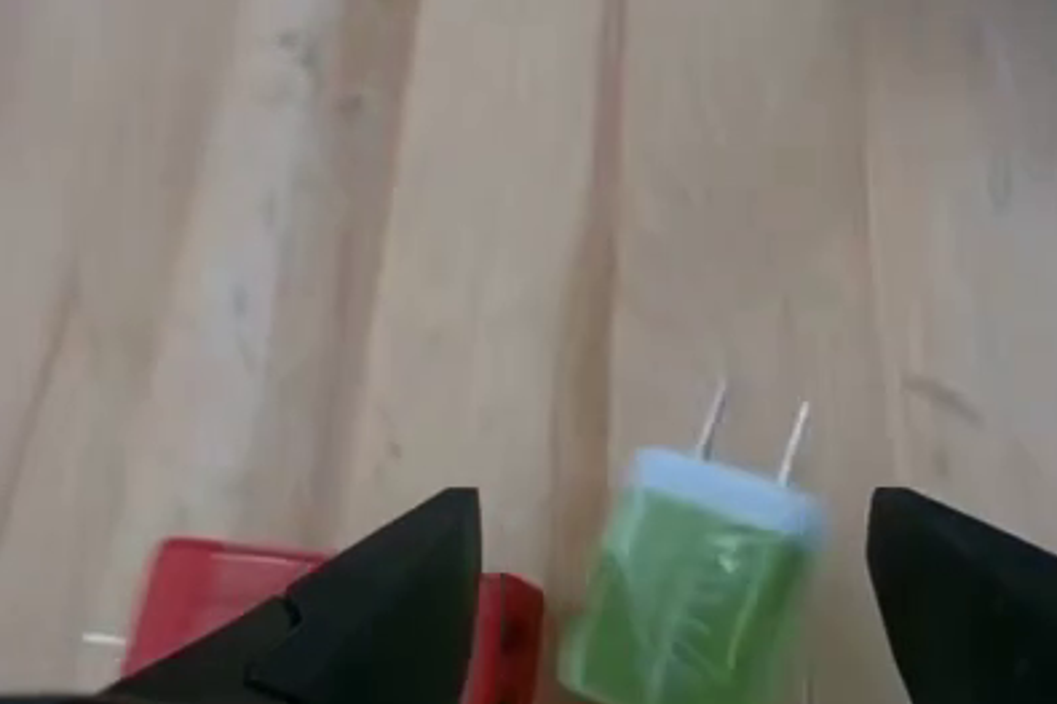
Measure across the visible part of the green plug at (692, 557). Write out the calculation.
Real size ≈ 2.7 cm
Opposite edges: (607, 529), (805, 595)
Apparent size = √((805 - 607)² + (595 - 529)²) = 209 px
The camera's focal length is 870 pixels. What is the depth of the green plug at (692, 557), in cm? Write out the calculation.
Distance from the camera = focal length · real size / apparent size = 870 · 2.7 / 209 = 11.2 cm
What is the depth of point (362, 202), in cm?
17.8
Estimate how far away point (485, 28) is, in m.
0.189
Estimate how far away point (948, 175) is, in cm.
15.6
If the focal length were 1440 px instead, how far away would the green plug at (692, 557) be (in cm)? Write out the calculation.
Distance from the camera = focal length · real size / apparent size = 1440 · 2.7 / 209 = 18.6 cm
